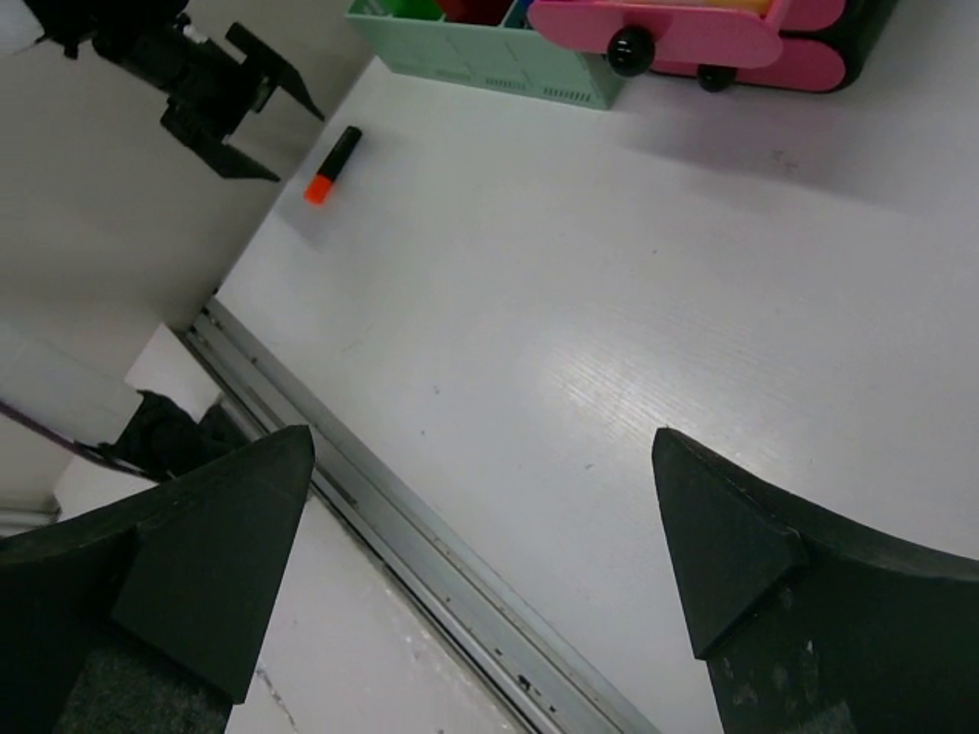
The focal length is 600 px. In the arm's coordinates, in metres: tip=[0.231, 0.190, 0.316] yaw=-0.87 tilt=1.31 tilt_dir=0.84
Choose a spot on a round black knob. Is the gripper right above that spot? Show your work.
Round black knob: pixel (630, 46)
Spot straight below the gripper: (718, 552)
Offset right in the picture ≈ 0.018 m (as if seen from straight overhead; perspective puts the point's pixel left of the landing spot)
Offset up in the picture ≈ 0.283 m
Picture right, in the arm's axes = (cos(yaw), sin(yaw)) = (cos(-0.87), sin(-0.87)) = (0.645, -0.764)
Picture up, in the arm's axes = (-sin(yaw), cos(yaw)) = (0.764, 0.645)
Move = offset right × picture right + offset up × picture up = 0.018 × (0.645, -0.764) + 0.283 × (0.764, 0.645) = (0.228, 0.169) m
New position = tip + move = (0.231, 0.190) + (0.228, 0.169) = (0.459, 0.359) m
Distance to move = √(0.228² + 0.169²) = 0.284 m
Lined up (within 0.02 m)? 0.284 ≥ 0.02, so no
